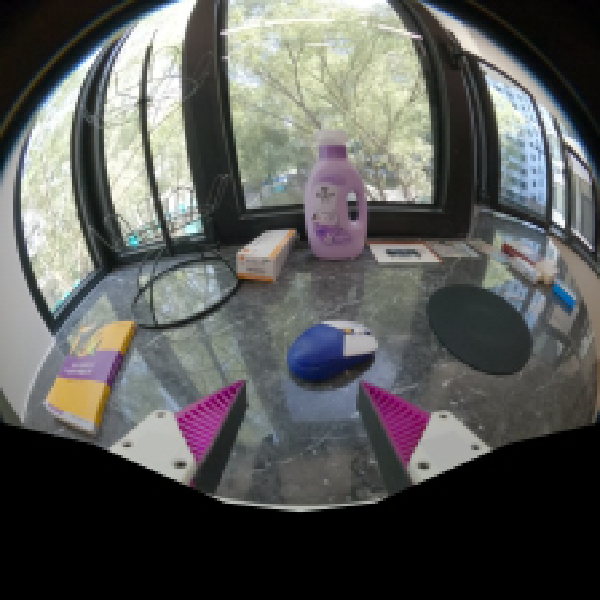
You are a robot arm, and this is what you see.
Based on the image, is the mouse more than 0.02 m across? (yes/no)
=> Yes.
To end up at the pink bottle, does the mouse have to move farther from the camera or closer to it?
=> Farther.
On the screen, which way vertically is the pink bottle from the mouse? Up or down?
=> Up.
